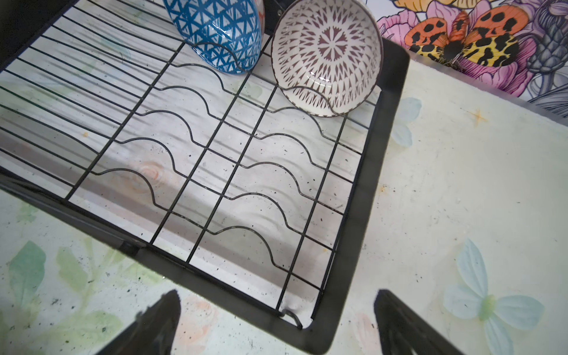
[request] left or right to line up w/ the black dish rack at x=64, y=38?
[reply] left
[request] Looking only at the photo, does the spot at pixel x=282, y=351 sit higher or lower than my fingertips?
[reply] lower
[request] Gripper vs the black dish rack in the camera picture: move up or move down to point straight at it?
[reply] up
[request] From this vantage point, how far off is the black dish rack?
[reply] 24.2 cm
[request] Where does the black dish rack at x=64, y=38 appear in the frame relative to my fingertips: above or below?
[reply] above
